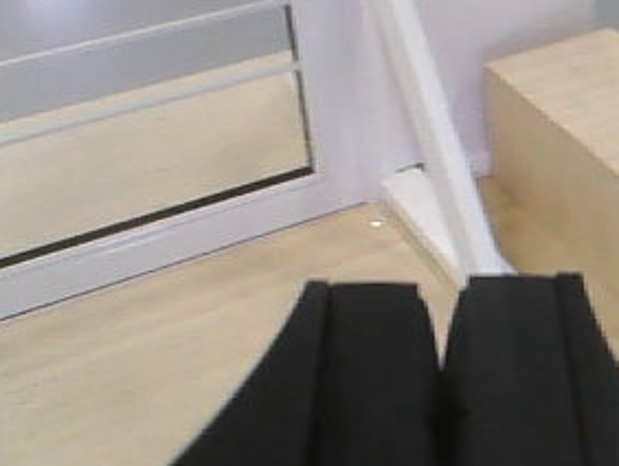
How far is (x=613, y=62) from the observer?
1.59m

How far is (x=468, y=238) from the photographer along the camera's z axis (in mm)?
1441

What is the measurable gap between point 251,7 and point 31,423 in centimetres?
59.7

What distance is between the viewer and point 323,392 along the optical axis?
11.0 centimetres

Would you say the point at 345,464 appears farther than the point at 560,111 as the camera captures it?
No

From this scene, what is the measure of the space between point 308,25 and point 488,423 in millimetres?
1476

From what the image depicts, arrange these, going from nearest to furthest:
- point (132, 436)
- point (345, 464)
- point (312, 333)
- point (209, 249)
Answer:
point (345, 464) < point (312, 333) < point (132, 436) < point (209, 249)

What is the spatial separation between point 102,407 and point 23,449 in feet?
0.32

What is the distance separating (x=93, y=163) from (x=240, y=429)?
1494mm

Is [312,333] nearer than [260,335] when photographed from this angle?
Yes

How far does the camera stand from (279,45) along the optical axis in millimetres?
1564

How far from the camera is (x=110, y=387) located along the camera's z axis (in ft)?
4.79

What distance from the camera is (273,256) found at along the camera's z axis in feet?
5.41

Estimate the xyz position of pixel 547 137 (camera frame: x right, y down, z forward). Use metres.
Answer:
(0.337, -0.132, 1.515)

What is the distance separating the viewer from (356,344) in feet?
0.39

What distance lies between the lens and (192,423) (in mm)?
1388

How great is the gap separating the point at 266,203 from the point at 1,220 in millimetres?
368

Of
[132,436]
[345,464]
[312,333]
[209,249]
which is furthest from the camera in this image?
[209,249]

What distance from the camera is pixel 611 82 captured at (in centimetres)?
154.0

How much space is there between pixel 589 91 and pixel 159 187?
64.0 cm

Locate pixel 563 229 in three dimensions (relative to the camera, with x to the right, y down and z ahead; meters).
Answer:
(0.367, -0.002, 1.561)

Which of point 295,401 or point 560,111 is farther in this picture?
point 560,111

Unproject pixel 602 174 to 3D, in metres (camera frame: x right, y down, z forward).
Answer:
(0.383, -0.073, 1.397)
